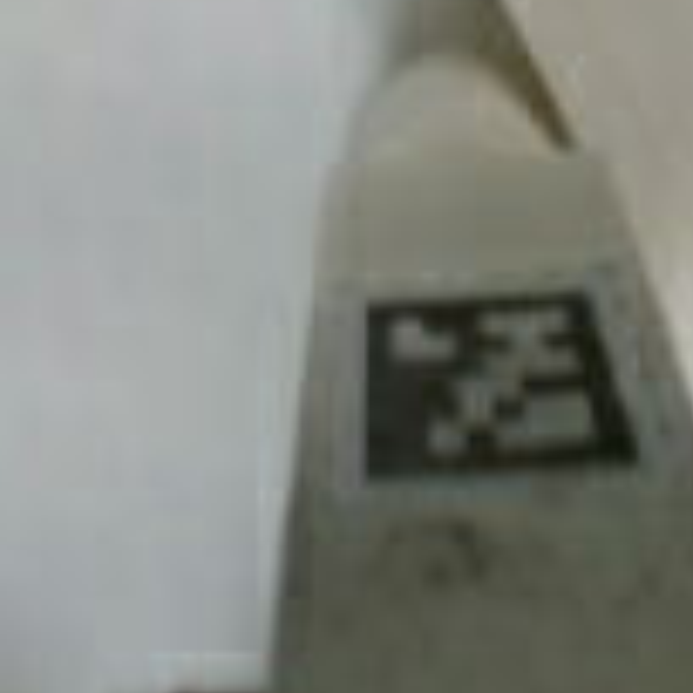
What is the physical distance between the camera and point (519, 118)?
5.24 inches

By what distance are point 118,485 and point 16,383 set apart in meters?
0.016

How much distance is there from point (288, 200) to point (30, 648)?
53 mm

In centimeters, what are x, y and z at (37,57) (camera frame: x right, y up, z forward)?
(-4.2, 2.2, 15.0)

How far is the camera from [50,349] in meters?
0.156

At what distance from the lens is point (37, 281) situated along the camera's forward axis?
0.155 m

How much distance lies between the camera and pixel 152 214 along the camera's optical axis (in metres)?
0.152

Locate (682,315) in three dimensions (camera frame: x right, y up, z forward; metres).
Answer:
(0.040, 0.002, 0.126)

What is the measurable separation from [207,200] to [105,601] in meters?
0.037

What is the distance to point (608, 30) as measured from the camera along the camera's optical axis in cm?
12.2

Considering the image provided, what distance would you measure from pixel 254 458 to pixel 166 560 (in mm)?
15

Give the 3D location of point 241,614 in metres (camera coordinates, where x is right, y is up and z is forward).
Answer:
(-0.015, -0.022, 0.160)

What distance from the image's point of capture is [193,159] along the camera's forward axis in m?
0.151

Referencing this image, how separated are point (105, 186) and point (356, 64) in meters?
0.036

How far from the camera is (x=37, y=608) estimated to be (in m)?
0.162

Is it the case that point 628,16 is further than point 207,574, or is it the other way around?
point 207,574

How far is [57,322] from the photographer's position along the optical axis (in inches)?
6.12

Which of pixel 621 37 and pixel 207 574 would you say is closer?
pixel 621 37

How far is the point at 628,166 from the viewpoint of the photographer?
0.124m
